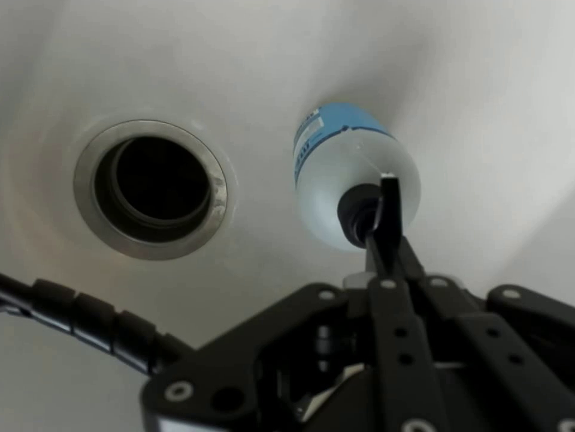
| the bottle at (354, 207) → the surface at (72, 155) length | 9.3 inches |
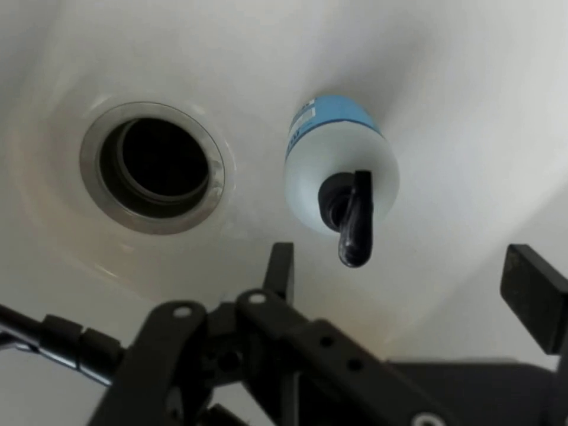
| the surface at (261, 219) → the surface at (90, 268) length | 6.2 inches |
